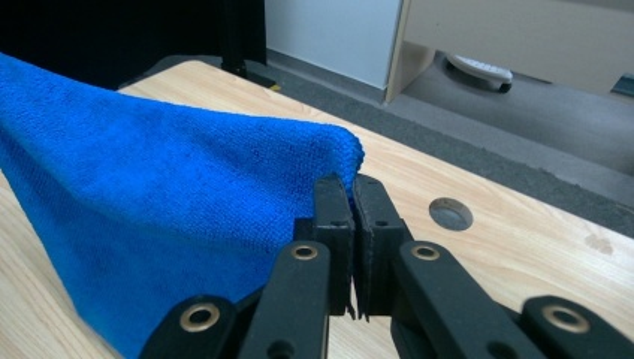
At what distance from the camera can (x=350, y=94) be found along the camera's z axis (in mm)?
1685

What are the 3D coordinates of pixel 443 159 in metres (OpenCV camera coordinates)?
(0.523, -0.082, 1.337)

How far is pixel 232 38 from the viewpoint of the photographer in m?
1.56

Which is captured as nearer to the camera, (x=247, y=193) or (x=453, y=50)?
(x=247, y=193)

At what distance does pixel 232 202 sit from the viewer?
0.11 m

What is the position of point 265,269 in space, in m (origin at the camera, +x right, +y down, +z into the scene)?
(-0.018, 0.031, 0.112)

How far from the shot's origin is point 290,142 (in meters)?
0.10

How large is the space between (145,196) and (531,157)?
156.1 centimetres

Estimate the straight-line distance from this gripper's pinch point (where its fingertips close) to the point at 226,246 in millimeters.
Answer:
44

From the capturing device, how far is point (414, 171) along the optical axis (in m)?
0.42

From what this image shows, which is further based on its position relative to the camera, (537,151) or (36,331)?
(537,151)

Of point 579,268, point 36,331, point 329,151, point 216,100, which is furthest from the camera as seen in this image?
point 216,100

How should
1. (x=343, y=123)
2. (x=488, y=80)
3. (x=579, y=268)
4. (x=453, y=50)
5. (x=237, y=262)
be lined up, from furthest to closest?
(x=488, y=80) > (x=453, y=50) > (x=343, y=123) > (x=579, y=268) > (x=237, y=262)

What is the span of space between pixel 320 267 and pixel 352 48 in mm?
1654

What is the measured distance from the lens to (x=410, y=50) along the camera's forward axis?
155.2cm

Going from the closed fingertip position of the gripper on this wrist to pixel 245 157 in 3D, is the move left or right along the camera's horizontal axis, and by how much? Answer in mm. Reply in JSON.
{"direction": "left", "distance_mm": 34}

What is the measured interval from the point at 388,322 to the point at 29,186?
276mm

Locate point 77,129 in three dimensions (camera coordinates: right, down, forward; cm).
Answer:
(-12.7, -2.6, 17.1)

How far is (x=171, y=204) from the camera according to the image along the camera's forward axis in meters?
0.13

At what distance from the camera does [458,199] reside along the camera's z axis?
0.39 meters

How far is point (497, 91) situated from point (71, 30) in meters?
1.99

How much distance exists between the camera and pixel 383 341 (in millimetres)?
273

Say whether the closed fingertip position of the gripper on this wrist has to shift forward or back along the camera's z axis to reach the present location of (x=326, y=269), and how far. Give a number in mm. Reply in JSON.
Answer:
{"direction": "back", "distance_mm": 50}

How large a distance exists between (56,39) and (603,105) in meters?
2.51

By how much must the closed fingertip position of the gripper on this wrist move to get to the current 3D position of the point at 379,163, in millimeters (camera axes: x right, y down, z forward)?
(74, -27, 321)

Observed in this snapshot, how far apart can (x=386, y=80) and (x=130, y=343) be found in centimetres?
153.3

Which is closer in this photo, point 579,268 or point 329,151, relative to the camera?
point 329,151
